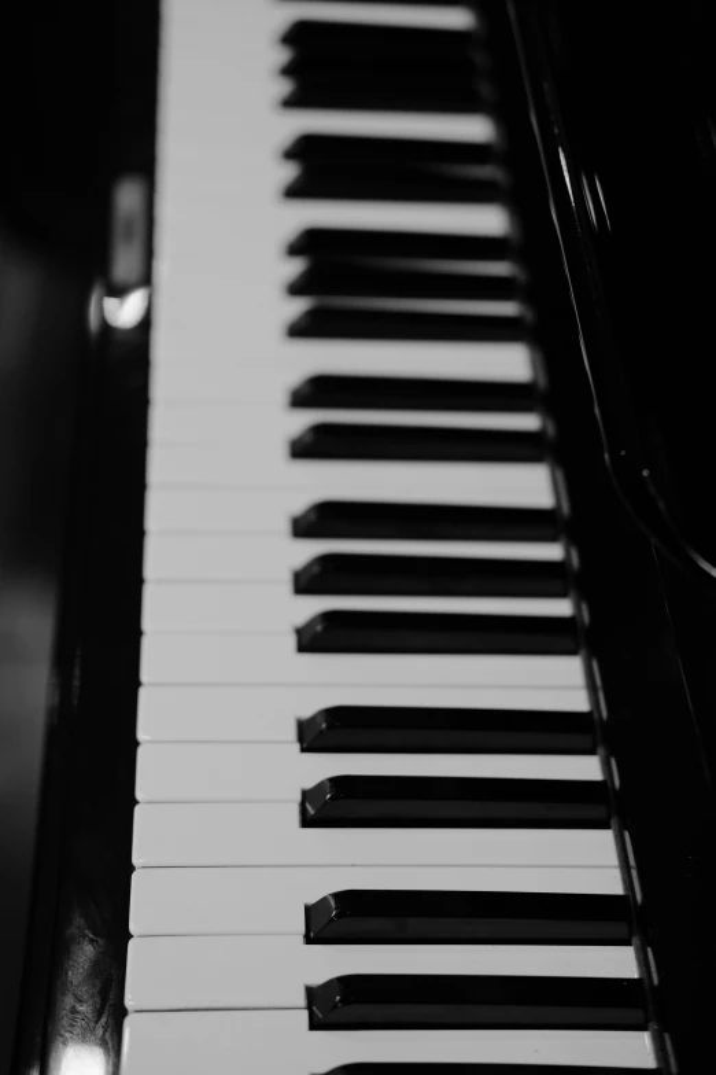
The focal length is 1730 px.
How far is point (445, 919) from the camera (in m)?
0.51
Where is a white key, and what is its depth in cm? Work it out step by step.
Location: (318, 964)
Edge pixels: (129, 976), (631, 956)
Span in pixels = √((631 − 129)² + (976 − 956)²) = 502 px
Real span ≈ 14.5 cm
Distance = focal length × real span ÷ span in pixels = 1730 × 14.5 ÷ 502 = 50.0 cm
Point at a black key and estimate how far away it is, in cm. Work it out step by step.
Location: (476, 1002)
Edge pixels: (309, 1002), (643, 1002)
Span in pixels = 643 − 309 = 334 px
Real span ≈ 9.6 cm
Distance = focal length × real span ÷ span in pixels = 1730 × 9.6 ÷ 334 = 49.7 cm
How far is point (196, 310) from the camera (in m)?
0.62
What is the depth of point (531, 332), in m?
0.63
